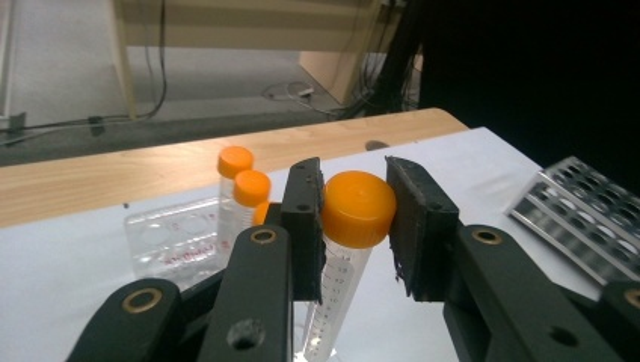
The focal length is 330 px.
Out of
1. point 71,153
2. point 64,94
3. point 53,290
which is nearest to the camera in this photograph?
point 53,290

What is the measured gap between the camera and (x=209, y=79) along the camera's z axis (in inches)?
74.48

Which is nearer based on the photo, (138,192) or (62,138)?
(138,192)

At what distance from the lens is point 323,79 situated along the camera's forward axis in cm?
214.4

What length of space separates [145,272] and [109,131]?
1.423m

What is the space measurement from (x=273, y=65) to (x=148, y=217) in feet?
7.234

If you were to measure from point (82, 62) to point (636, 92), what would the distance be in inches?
89.33

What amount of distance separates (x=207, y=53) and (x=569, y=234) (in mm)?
2234

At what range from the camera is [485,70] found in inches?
47.40

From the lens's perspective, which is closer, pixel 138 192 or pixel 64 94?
pixel 138 192

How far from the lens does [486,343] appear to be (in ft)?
0.209

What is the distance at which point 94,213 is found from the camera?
281 millimetres

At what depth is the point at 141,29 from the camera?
1220 millimetres

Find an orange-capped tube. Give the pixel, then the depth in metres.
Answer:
[358,208], 0.087 metres

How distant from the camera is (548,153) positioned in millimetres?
1045

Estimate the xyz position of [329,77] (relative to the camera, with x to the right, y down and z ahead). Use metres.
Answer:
(0.074, -0.647, 2.067)

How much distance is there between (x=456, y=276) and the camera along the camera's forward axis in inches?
2.88

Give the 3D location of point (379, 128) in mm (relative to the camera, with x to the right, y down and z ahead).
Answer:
(105, -87, 557)
